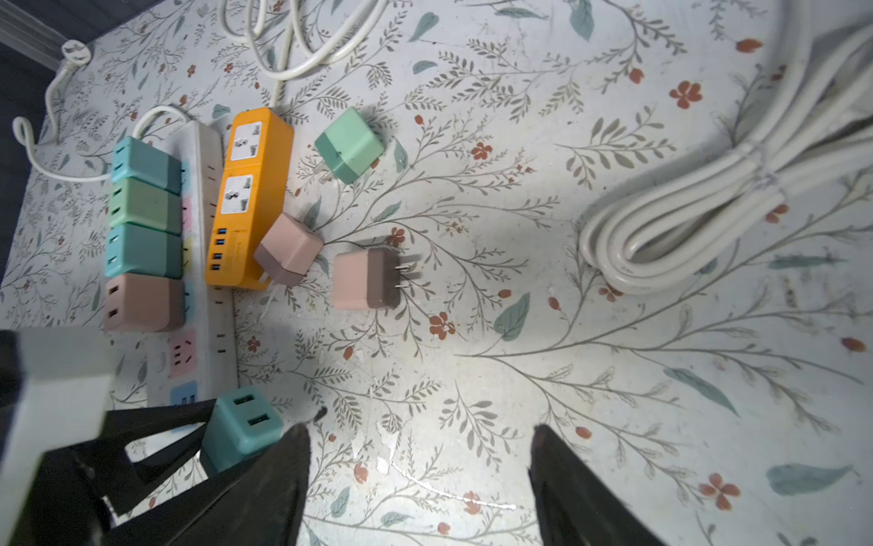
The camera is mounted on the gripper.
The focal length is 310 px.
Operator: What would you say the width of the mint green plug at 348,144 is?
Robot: 45mm
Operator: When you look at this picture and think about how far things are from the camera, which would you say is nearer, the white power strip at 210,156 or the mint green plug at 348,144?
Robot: the mint green plug
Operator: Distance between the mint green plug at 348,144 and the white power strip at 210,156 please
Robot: 188mm
